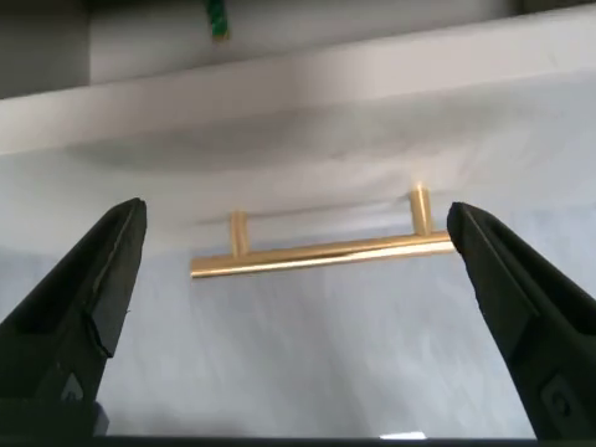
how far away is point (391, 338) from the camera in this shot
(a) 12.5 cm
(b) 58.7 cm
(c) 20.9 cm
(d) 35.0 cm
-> (b)
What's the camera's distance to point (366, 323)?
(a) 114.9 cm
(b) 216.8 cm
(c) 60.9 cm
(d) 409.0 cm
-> (c)
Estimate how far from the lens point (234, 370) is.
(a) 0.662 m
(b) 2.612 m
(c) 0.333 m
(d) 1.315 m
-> (a)
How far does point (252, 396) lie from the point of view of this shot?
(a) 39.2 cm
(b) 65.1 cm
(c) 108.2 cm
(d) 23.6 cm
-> (b)
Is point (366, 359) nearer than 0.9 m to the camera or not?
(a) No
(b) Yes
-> (b)
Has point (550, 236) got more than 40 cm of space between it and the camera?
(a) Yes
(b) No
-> (a)
